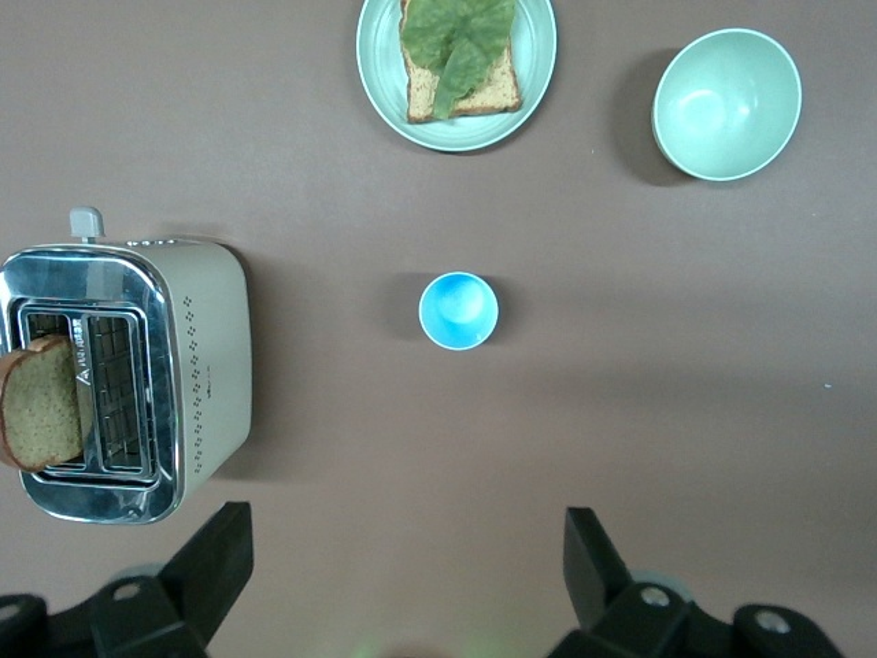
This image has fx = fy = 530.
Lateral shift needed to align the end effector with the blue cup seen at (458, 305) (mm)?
right 27 mm
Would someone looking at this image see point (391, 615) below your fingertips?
yes
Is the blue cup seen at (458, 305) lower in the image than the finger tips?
no
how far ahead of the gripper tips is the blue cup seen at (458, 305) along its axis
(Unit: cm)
43.7 cm
